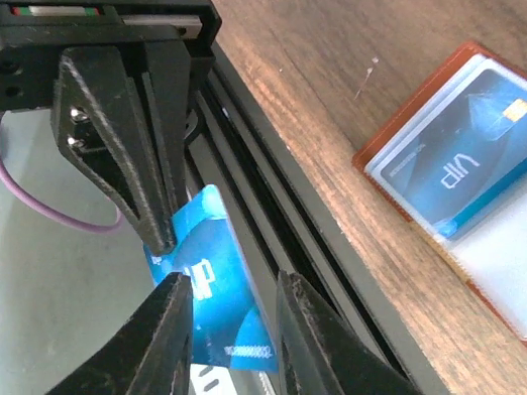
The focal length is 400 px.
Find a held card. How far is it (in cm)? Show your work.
Pixel: (210, 299)
Endpoints: (177, 211), (236, 369)
Span in the image = √((236 − 177)² + (369 − 211)²) = 169 px
Real span ≈ 5.4 cm
Depth = focal length × real span ÷ span in the image = 400 × 5.4 ÷ 169 = 12.8 cm
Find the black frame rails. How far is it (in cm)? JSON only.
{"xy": [311, 214], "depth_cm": 28.5}
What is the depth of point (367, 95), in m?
0.279
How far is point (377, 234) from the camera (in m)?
0.252
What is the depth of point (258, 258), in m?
0.302
